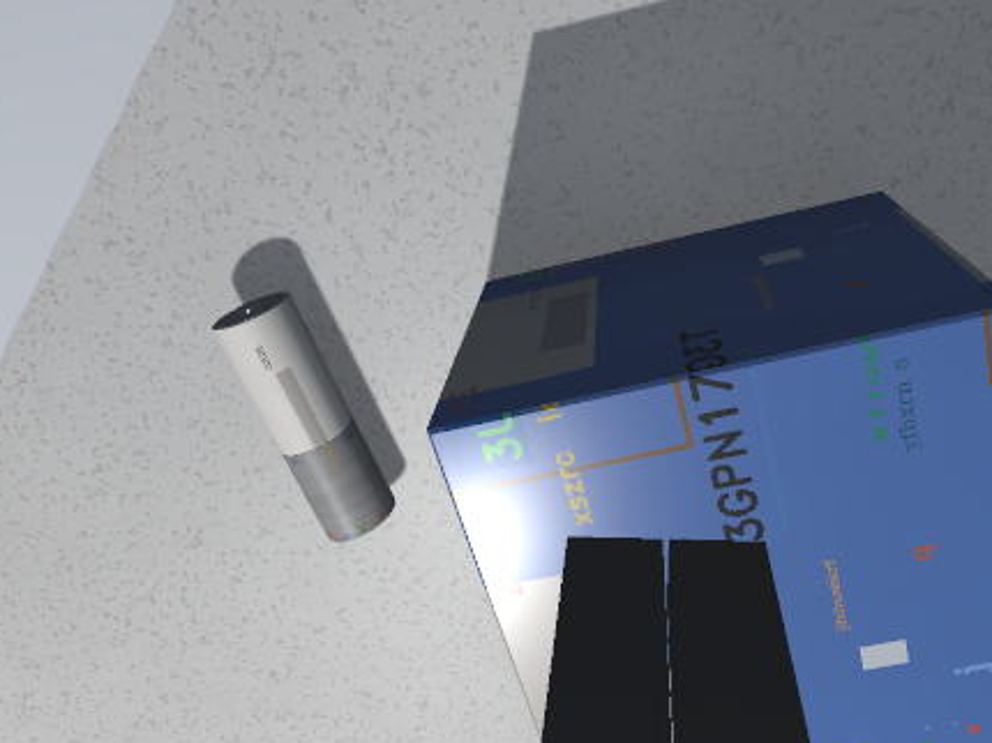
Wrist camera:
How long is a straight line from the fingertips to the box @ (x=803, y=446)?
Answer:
The gap is 1.8 in.
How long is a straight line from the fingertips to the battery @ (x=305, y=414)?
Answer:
The gap is 5.2 in.
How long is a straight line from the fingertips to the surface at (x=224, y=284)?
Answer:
The gap is 6.3 in.
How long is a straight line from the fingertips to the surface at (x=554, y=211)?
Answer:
The gap is 4.6 in.
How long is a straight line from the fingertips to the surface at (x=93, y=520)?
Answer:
The gap is 8.5 in.
